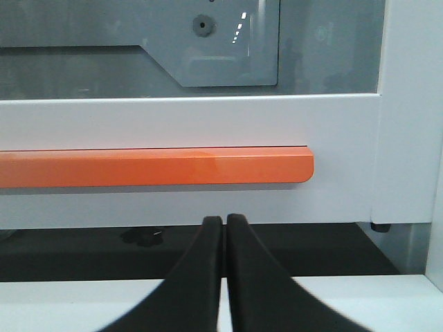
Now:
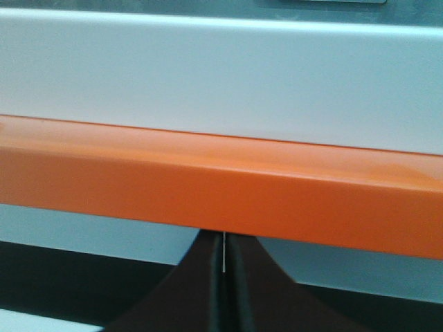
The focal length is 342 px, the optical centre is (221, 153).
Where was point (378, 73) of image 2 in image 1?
[179, 115]
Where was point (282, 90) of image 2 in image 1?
[143, 124]
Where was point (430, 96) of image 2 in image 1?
[201, 122]
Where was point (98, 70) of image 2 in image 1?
[63, 123]
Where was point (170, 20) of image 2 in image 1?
[94, 100]
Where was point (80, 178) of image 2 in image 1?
[56, 167]
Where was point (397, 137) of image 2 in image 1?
[193, 140]
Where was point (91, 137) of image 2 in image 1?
[60, 151]
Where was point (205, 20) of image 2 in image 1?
[109, 99]
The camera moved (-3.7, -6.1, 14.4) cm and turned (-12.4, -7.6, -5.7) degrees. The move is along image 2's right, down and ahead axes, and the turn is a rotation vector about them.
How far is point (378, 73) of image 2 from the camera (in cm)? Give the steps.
Match in image 1: (179, 115)
Lens distortion: small
Without the rotation = (179, 115) rotated by (12.4, 7.6, 5.7) degrees = (232, 36)
Parallax in x = 232 - 378 = -146 px
Pixels from centre = 232 - 221 = 11 px
Depth = (focal length · move right - pixels from centre · move ahead) / parallax = (342 · (-3.7) - 11 · 14.4) / (-146) = (-1265.4 - 158.4) / (-146) = -1423.8 / (-146) = 9.8 cm
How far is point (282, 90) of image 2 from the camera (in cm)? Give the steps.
Match in image 1: (143, 124)
Lens distortion: small
Without the rotation = (143, 124) rotated by (12.4, 7.6, 5.7) degrees = (194, 43)
Parallax in x = 194 - 282 = -88 px
Pixels from centre = 194 - 221 = -27 px
Depth = (focal length · move right - pixels from centre · move ahead) / parallax = (342 · (-3.7) - (-27) · 14.4) / (-88) = (-1265.4 - (-388.8)) / (-88) = -876.6 / (-88) = 10.0 cm
